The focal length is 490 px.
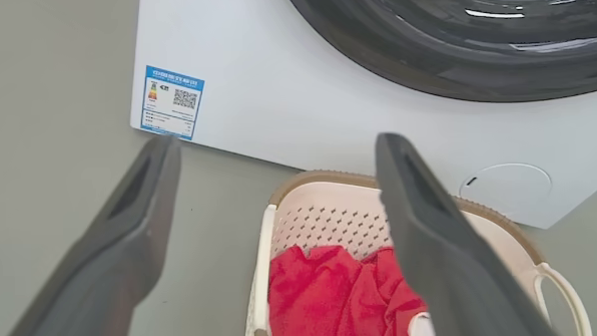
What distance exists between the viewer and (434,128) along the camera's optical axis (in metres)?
0.61

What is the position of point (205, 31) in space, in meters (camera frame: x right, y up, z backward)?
(-0.103, 0.153, -0.537)

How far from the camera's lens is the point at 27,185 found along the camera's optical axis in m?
0.61

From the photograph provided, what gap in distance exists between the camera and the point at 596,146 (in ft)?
1.97

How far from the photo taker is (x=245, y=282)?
60.6 centimetres

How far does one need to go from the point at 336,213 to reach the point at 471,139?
19.9cm

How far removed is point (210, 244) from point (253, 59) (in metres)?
0.24

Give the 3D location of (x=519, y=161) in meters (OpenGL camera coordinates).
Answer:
(0.284, 0.008, -0.637)

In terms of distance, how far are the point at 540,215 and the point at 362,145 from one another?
285 mm

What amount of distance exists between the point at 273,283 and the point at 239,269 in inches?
2.16

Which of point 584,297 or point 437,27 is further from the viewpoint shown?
point 584,297

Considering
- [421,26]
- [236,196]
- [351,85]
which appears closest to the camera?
[421,26]

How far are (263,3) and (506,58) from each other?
0.26 m

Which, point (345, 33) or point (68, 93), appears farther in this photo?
point (68, 93)

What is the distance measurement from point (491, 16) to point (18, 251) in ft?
1.86

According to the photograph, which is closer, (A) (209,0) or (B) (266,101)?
(A) (209,0)

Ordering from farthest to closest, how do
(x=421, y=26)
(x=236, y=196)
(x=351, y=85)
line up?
(x=236, y=196) > (x=351, y=85) > (x=421, y=26)

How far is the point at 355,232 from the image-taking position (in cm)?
58.9

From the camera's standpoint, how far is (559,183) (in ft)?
2.16

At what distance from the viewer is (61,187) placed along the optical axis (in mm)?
617

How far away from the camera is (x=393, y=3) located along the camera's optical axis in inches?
18.23

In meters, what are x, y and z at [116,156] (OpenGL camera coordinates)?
(-0.247, 0.015, -0.669)

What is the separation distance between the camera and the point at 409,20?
1.552ft
